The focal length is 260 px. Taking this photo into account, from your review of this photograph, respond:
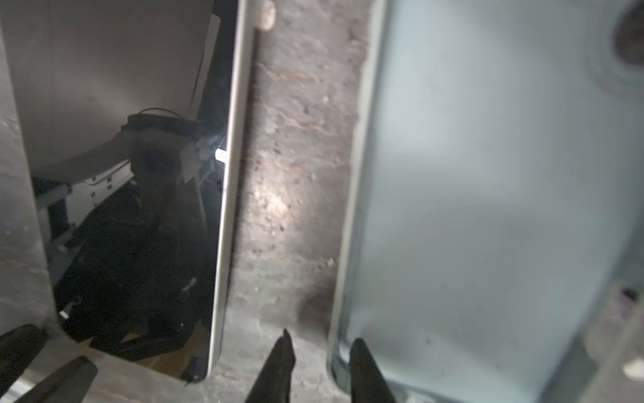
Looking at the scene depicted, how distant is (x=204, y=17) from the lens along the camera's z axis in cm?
7.3

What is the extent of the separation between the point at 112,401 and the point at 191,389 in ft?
0.17

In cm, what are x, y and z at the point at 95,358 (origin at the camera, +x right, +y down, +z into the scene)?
(-11.1, 7.2, 13.0)

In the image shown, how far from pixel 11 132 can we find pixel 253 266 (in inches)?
3.86

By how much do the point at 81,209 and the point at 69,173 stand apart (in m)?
0.01

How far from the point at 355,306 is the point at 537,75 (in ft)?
0.28

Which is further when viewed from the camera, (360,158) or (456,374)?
(456,374)

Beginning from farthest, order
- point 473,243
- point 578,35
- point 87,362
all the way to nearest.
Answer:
1. point 87,362
2. point 473,243
3. point 578,35

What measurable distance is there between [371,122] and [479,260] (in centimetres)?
5.3

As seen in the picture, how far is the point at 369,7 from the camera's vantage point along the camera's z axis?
67mm

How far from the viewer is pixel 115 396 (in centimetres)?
13.7

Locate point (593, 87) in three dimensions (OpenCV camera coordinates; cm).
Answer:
(6.7, -2.6, 6.5)

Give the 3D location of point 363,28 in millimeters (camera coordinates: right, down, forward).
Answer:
(11, -42, 68)

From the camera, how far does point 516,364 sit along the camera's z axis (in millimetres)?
94

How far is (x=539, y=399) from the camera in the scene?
0.321 ft

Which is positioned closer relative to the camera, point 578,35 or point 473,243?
point 578,35

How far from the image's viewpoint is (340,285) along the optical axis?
0.10m

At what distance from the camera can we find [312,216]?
88 mm

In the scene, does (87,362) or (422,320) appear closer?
(422,320)

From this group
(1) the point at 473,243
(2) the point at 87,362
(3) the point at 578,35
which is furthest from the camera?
(2) the point at 87,362

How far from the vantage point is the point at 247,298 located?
10.3cm

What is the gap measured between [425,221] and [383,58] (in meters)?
0.05

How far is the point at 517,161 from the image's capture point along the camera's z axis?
0.07m
